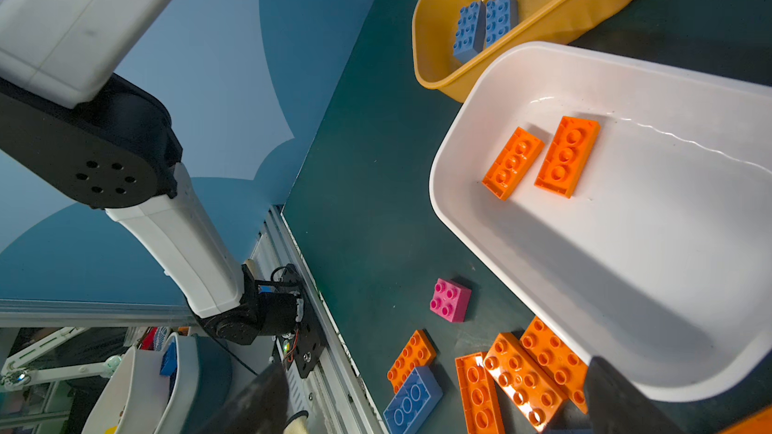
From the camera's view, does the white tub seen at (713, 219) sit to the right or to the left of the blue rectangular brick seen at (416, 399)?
Right
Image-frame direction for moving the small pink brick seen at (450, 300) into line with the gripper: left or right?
Left
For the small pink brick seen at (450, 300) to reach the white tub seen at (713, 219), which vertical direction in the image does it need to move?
Up
